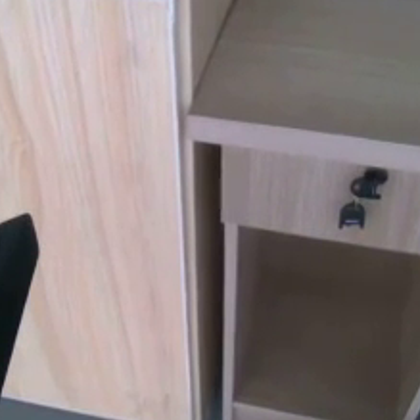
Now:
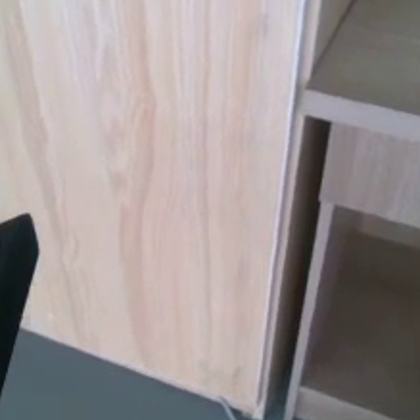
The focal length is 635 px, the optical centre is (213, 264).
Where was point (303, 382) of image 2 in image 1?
[236, 398]
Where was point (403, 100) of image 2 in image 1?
[290, 115]
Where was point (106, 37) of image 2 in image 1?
out of view
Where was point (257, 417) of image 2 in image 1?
out of view
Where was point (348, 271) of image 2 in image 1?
[267, 275]
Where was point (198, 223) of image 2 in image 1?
[100, 259]
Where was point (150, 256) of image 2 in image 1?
[56, 297]
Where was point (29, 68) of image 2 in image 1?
out of view
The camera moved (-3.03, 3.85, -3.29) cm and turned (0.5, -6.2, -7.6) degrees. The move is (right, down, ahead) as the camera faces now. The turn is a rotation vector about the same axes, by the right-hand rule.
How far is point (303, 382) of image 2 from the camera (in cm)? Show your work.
In image 1: (236, 398)
Lens distortion: small
With the camera's turn undone = (236, 398) rotated by (-0.5, 6.2, 7.6) degrees = (287, 411)
Parallax in y = 411 − 382 = 29 px
Pixels from centre = 411 − 264 = 147 px
Depth = (focal length × move down − pixels from centre × move ahead) ÷ parallax = (635 × 3.85 − 147 × (-3.29)) ÷ 29 = (2444.75 − (-483.63)) ÷ 29 = 2928.38 ÷ 29 = 101.0 cm
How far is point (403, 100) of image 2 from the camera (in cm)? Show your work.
In image 1: (290, 115)
Lens distortion: small
With the camera's turn undone = (290, 115) rotated by (-0.5, 6.2, 7.6) degrees = (380, 134)
Parallax in y = 134 − 100 = 34 px
Pixels from centre = 134 − 264 = -130 px
Depth = (focal length × move down − pixels from centre × move ahead) ÷ parallax = (635 × 3.85 − (-130) × (-3.29)) ÷ 34 = (2444.75 − 427.7) ÷ 34 = 2017.05 ÷ 34 = 59.3 cm
